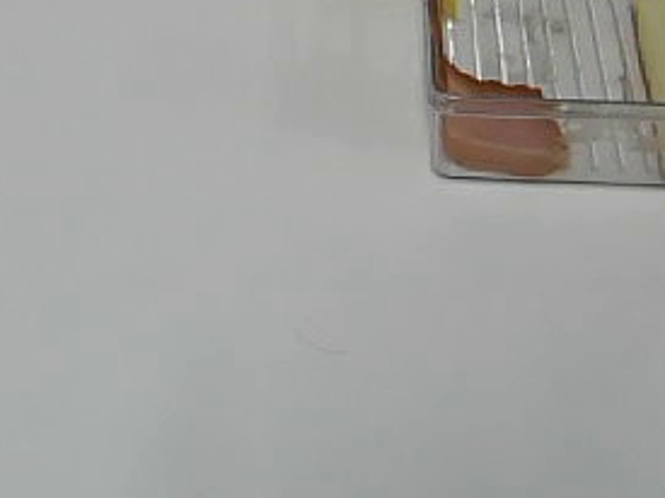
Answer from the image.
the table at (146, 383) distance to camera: 41 centimeters
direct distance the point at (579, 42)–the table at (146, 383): 25 centimeters
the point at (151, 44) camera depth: 52 centimeters
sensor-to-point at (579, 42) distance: 53 centimeters
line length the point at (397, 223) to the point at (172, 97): 11 centimeters
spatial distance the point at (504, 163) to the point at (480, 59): 7 centimeters
